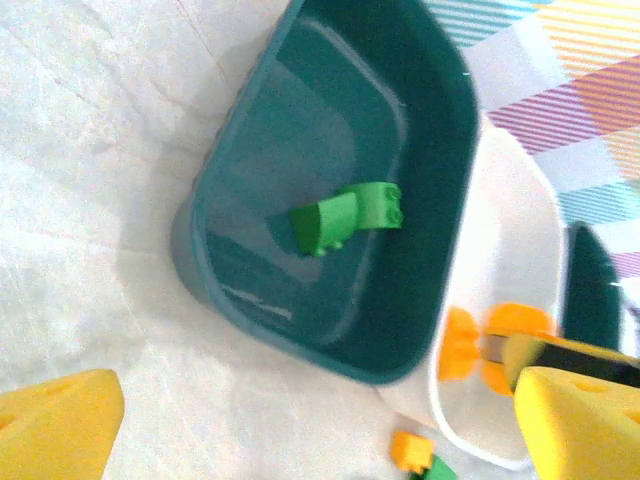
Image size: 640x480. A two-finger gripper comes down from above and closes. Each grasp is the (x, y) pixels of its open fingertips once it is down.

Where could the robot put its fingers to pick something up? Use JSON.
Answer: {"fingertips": [[306, 182], [329, 272]]}

